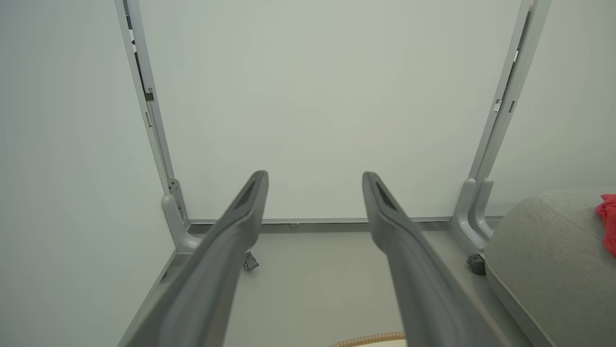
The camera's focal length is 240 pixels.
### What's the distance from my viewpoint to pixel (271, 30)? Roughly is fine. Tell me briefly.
57 cm from the camera.

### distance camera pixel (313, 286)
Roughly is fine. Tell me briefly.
Maybe 67 cm.

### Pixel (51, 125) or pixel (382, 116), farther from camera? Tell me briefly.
Pixel (382, 116) is further away.

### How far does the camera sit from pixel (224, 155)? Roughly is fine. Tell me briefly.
The depth is 70 cm.

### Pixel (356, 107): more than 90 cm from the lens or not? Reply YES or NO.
NO

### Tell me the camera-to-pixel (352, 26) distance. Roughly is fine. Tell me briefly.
Approximately 58 cm.

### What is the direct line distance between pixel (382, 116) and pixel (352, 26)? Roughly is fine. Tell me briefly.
approx 25 cm

